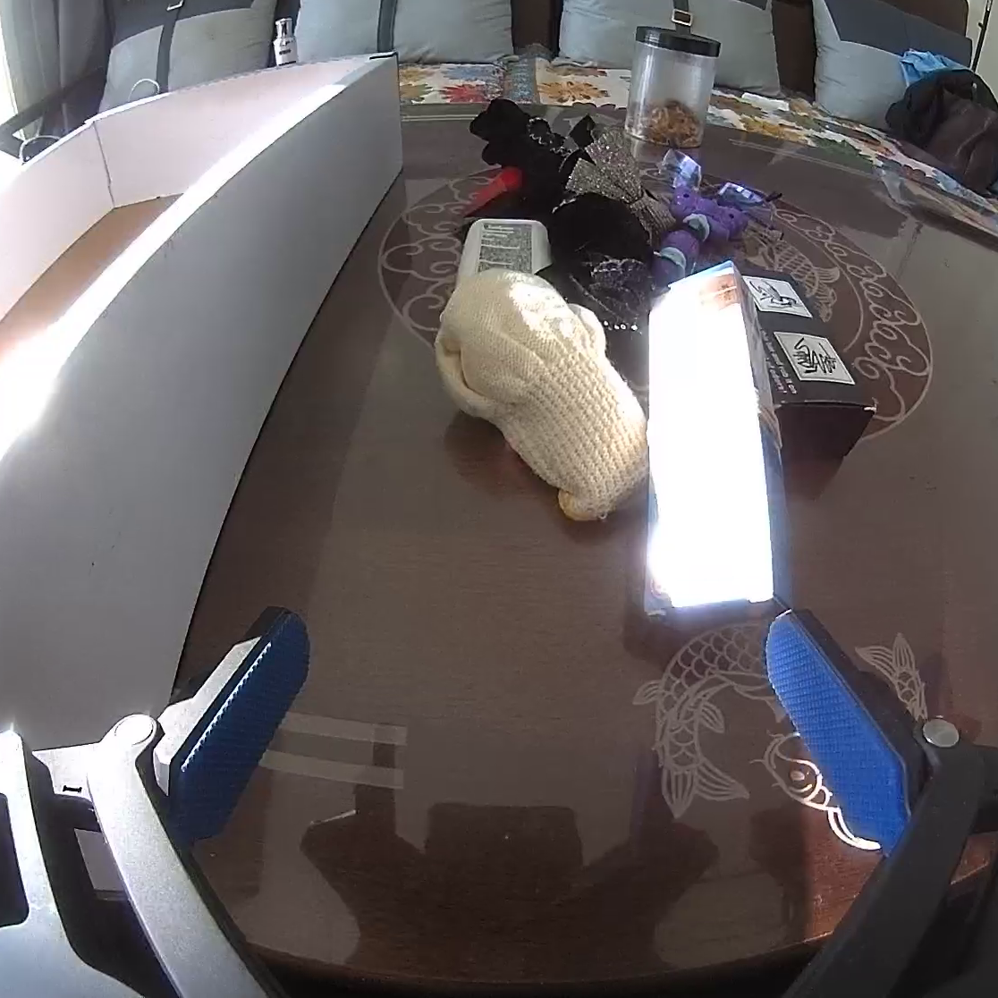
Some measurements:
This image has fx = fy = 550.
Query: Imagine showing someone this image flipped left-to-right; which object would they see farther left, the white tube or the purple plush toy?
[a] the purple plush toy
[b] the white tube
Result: a
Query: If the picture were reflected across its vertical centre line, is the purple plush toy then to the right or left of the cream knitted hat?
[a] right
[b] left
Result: b
